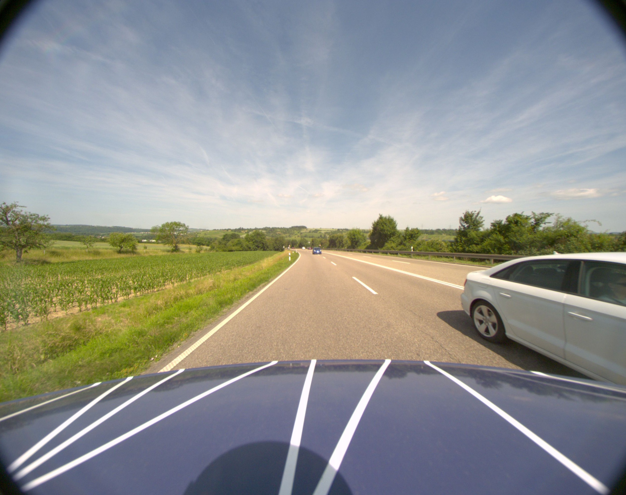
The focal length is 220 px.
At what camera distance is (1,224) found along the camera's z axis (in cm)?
2191

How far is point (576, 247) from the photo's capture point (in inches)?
475

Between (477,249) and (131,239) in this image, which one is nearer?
(477,249)

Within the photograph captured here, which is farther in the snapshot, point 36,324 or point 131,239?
point 131,239

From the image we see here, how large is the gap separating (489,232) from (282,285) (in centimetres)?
1964

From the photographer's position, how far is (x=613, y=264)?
8.94 metres

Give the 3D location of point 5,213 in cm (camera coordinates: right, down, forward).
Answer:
(-3091, -363, 2200)

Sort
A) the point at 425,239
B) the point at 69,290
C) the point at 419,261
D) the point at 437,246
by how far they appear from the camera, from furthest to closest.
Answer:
the point at 425,239 → the point at 437,246 → the point at 419,261 → the point at 69,290

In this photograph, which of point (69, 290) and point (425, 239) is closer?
point (69, 290)

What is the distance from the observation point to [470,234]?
21137 millimetres

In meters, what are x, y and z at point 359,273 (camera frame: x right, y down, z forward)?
(2.75, 1.44, 13.42)

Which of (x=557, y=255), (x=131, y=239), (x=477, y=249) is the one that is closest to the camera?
(x=557, y=255)

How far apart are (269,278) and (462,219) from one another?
2115cm

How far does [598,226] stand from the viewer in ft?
44.9

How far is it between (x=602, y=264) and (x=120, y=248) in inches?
3115

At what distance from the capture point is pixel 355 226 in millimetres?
69778

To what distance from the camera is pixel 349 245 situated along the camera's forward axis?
245 feet

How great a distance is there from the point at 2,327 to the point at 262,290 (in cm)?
741

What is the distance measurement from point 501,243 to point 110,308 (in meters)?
23.9

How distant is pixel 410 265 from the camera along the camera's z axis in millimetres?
17954

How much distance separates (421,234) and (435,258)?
526 inches

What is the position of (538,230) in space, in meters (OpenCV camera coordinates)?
(16.58, -1.46, 16.22)

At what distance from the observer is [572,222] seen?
13.9 meters
